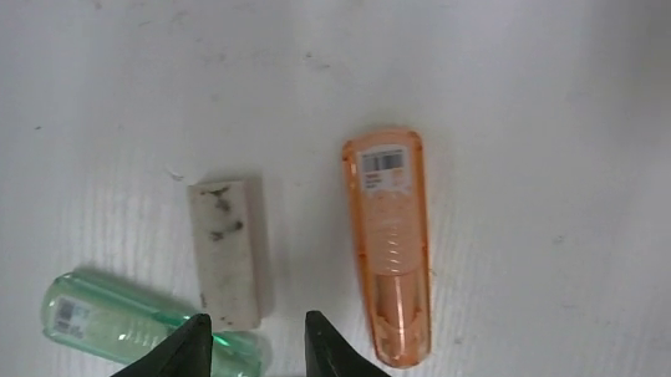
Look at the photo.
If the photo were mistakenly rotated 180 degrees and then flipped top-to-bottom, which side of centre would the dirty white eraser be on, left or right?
right
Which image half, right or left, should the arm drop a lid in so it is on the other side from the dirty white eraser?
right
